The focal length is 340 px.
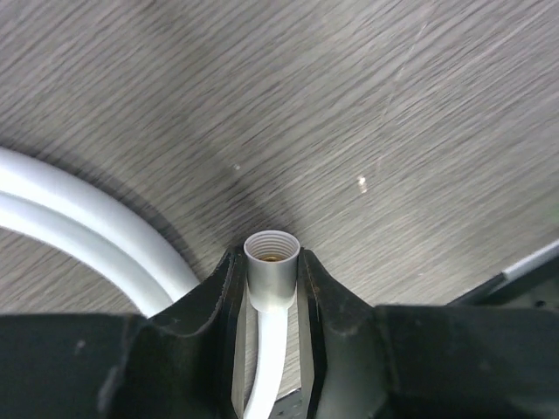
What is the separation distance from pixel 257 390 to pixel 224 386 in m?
0.120

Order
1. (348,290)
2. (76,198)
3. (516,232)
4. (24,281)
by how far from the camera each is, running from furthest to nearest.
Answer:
(516,232), (24,281), (76,198), (348,290)

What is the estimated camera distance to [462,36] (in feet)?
0.413

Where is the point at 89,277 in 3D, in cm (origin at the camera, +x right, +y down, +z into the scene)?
(-8.2, 2.8, 14.7)

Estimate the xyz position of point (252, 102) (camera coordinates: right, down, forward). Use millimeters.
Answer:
(-10, -40, 125)

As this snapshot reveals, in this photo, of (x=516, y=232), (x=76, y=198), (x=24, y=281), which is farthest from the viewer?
(x=516, y=232)

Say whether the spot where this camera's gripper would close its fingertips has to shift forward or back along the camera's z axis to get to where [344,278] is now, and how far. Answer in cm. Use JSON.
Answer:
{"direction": "forward", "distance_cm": 2.0}

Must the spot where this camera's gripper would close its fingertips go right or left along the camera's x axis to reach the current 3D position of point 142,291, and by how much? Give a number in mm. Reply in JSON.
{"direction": "left", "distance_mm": 54}

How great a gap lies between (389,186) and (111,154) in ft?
0.371

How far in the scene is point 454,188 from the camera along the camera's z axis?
6.12 inches

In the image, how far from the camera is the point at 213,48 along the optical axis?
11.5 centimetres

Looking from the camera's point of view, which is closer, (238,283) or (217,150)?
(238,283)

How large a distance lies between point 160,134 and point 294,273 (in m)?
0.074

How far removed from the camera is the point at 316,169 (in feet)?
0.461

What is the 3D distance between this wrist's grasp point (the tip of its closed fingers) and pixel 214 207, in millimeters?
32

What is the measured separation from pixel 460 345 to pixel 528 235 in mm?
182

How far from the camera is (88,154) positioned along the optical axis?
12.4cm

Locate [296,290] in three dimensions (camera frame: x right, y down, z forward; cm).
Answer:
(0.7, 3.3, 14.2)

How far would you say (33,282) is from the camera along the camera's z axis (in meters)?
0.144

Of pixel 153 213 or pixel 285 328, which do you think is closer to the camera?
pixel 153 213

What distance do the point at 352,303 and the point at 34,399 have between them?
6.8cm

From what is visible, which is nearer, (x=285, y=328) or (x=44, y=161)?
(x=44, y=161)

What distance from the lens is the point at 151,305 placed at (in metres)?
0.145

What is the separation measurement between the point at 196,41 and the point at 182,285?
94 millimetres

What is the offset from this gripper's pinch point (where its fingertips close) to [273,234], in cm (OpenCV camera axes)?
(0.1, -0.9, -0.8)

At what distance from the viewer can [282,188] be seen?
142 millimetres

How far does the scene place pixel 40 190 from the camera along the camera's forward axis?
0.118 m
